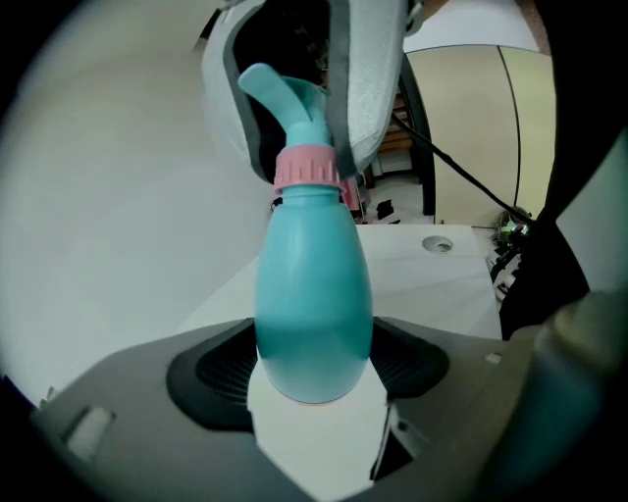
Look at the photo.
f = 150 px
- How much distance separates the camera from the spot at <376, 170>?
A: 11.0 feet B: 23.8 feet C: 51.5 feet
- A
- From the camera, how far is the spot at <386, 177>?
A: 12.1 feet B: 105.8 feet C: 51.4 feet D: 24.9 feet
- A
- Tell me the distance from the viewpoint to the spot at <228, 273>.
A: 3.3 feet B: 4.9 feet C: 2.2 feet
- A
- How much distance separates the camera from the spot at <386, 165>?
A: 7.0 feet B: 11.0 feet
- B
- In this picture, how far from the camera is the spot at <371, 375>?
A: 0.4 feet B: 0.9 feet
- A
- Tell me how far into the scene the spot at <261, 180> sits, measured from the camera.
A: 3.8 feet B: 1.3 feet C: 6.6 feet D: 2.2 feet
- A
